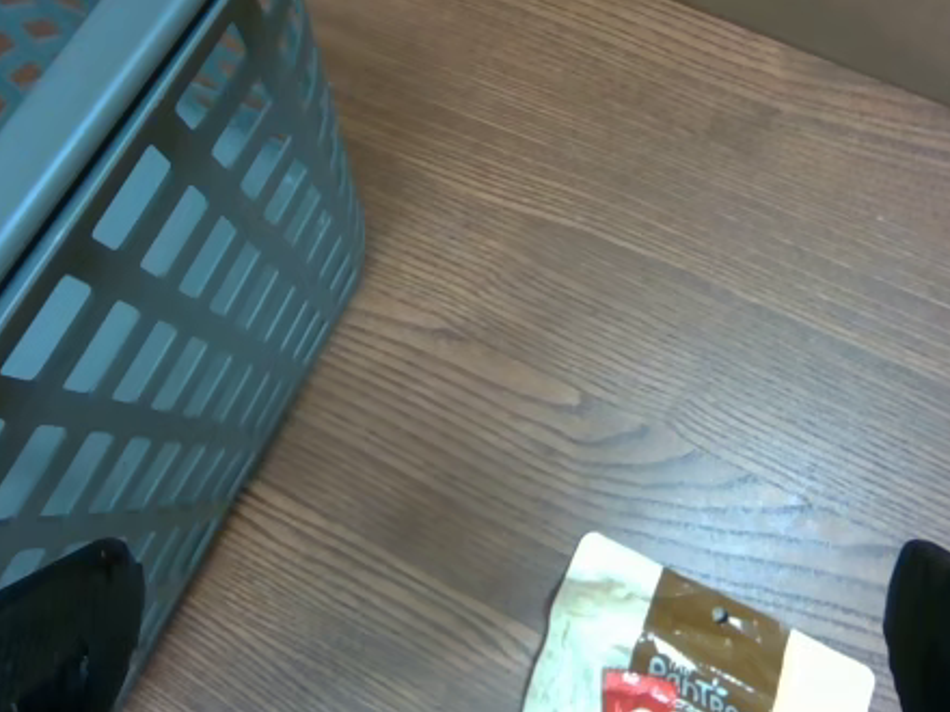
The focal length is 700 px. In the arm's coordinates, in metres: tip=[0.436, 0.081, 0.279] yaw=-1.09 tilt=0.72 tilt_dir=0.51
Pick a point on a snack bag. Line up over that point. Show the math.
Snack bag: at (644, 624)
Where the gripper would land: (515, 541)
Offset right in the picture ≈ 0.065 m
Offset up in the picture ≈ -0.040 m
Picture right, in the arm's axes = (cos(yaw), sin(yaw)) = (cos(-1.09), sin(-1.09)) = (0.462, -0.887)
Picture up, in the arm's axes = (-sin(yaw), cos(yaw)) = (0.887, 0.462)
Move = offset right × picture right + offset up × picture up = 0.065 × (0.462, -0.887) + (-0.040) × (0.887, 0.462) = (-0.005, -0.076) m
Target = tip + move = (0.436, 0.081) + (-0.005, -0.076) = (0.431, 0.005) m
Length of the move = √((-0.005)² + (-0.076)²) = 0.076 m
Lined up already (within 0.02 m)? 0.076 ≥ 0.02, so no
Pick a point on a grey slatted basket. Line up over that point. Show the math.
Grey slatted basket: at (78, 341)
Where the gripper would land: (515, 541)
Offset right in the picture ≈ -0.109 m
Offset up in the picture ≈ 0.051 m
Picture right, in the arm's axes = (cos(yaw), sin(yaw)) = (cos(-1.09), sin(-1.09)) = (0.462, -0.887)
Picture up, in the arm's axes = (-sin(yaw), cos(yaw)) = (0.887, 0.462)
Move = offset right × picture right + offset up × picture up = -0.109 × (0.462, -0.887) + 0.051 × (0.887, 0.462) = (-0.005, 0.120) m
Target = tip + move = (0.436, 0.081) + (-0.005, 0.120) = (0.431, 0.201) m
Length of the move = √((-0.005)² + 0.120²) = 0.120 m
Lined up already (within 0.02 m)? 0.120 ≥ 0.02, so no
